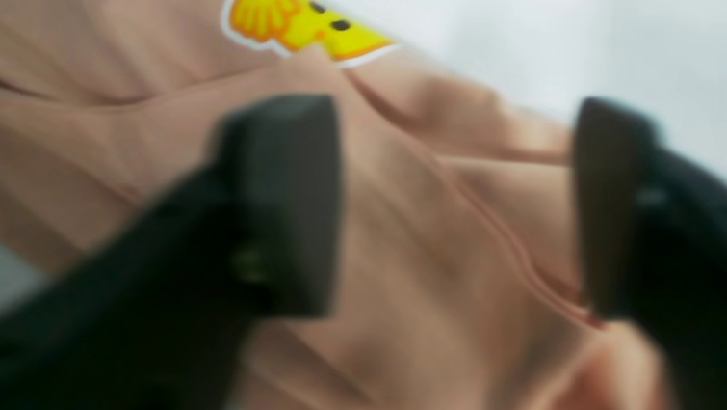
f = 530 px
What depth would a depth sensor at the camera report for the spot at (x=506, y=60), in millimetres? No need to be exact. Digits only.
202

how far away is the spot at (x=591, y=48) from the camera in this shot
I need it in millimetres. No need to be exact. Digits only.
192

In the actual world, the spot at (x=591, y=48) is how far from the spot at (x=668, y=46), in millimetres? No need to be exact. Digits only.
29

